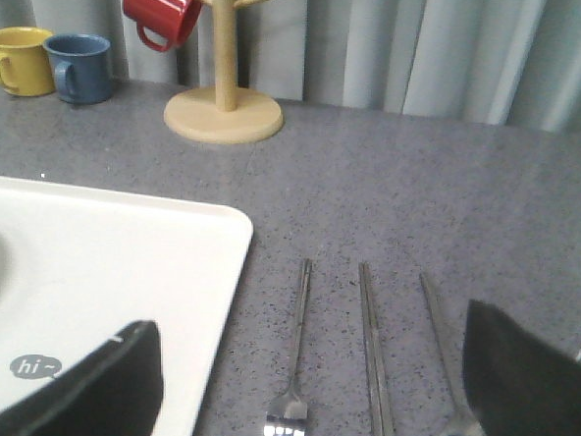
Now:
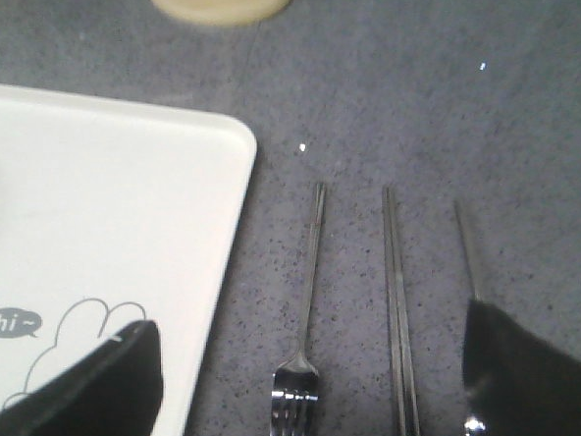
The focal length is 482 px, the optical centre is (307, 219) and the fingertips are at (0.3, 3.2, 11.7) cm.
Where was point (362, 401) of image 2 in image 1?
[345, 434]
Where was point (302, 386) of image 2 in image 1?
[292, 417]
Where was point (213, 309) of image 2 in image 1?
[213, 357]
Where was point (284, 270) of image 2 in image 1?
[275, 327]
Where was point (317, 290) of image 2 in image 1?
[304, 343]
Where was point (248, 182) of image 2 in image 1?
[245, 257]
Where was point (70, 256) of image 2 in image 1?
[88, 314]
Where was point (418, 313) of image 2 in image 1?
[392, 362]
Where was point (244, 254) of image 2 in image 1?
[241, 314]
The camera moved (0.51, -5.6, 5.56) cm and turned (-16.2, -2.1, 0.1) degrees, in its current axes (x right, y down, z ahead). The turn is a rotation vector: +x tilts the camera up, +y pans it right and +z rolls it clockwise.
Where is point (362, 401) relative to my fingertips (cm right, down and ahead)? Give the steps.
Same point in image 1: (345, 434)
Lens distortion: small
With the camera's turn undone = (345, 434) rotated by (16.2, 2.1, -0.1) degrees = (359, 286)
Parallax in y = 286 - 401 = -115 px
Pixels from centre = 286 - 219 = 67 px
Depth = (focal length · move down - pixels from centre · move ahead) / parallax = (482 · (-5.6) - 67 · 5.56) / (-115) = (-2699.2 - 372.52) / (-115) = -3071.72 / (-115) = 26.7 cm
Right of the camera = (x - centre x) · depth / focal length = (362 - 307) · 26.7 / 482 = 3.0 cm
Down from the camera = (y - centre y) · depth / focal length = (401 - 219) · 26.7 / 482 = 10.1 cm
From the fingertips = (right, down, depth) - fingertips = (3.0, 10.1, 26.7) - (0.3, 3.2, 11.7) = (2.7, 6.9, 15.0) cm
If I closed now, would that point be between the fingertips? no
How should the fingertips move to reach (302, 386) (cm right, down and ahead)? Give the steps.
Same point in image 1: (292, 417)
Lens distortion: small
With the camera's turn undone = (292, 417) rotated by (16.2, 2.1, -0.1) degrees = (310, 271)
Parallax in y = 271 - 386 = -115 px
Pixels from centre = 271 - 219 = 52 px
Depth = (focal length · move down - pixels from centre · move ahead) / parallax = (482 · (-5.6) - 52 · 5.56) / (-115) = (-2699.2 - 289.12) / (-115) = -2988.32 / (-115) = 26.0 cm
Right of the camera = (x - centre x) · depth / focal length = (302 - 307) · 26.0 / 482 = -0.3 cm
Down from the camera = (y - centre y) · depth / focal length = (386 - 219) · 26.0 / 482 = 9.0 cm
From the fingertips = (right, down, depth) - fingertips = (-0.3, 9.0, 26.0) - (0.3, 3.2, 11.7) = (-0.6, 5.8, 14.3) cm
If I closed now, would that point be between the fingertips? no
